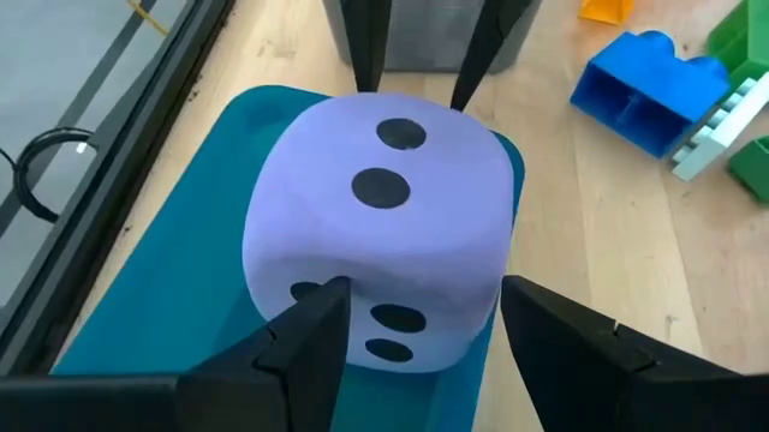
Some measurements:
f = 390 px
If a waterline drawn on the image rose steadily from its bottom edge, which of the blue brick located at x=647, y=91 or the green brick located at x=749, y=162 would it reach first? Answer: the green brick
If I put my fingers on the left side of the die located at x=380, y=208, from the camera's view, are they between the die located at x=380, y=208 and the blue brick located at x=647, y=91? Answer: no
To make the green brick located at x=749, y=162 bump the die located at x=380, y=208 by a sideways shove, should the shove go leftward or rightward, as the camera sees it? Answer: leftward
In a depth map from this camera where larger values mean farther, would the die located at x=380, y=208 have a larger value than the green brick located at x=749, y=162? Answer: no
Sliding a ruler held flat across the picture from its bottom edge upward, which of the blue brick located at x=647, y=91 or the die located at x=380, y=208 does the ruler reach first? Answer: the die
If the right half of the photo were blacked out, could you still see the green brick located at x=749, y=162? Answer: no
